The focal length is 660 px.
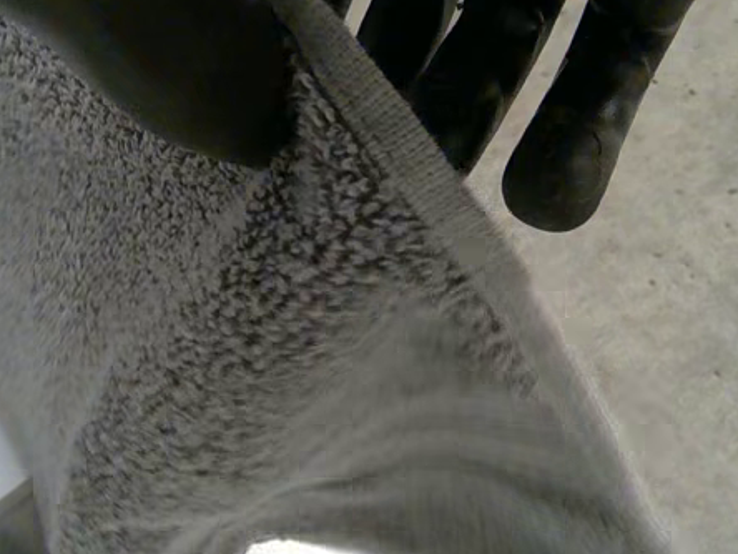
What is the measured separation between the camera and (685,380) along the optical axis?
0.632m

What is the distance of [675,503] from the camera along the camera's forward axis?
652 millimetres

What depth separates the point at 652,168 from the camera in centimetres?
61.4

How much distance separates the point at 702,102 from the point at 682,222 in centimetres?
11.0

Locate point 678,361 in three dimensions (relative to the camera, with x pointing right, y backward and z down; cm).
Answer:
(29.2, -63.2, 7.9)

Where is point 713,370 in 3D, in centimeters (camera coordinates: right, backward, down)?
(31.9, -62.2, 8.6)

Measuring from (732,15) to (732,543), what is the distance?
48.4 cm

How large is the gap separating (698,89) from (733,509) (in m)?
0.391

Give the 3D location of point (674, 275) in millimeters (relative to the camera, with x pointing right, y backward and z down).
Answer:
(285, -622, -2)

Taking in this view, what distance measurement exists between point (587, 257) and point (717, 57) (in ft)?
0.698

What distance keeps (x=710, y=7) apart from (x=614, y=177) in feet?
0.555

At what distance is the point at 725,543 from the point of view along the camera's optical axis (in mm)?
641

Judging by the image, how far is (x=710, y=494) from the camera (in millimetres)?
639

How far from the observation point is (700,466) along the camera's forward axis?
0.638 m

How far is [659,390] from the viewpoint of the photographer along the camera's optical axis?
0.642 metres

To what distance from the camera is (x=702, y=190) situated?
601mm

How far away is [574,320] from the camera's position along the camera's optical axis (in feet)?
2.177
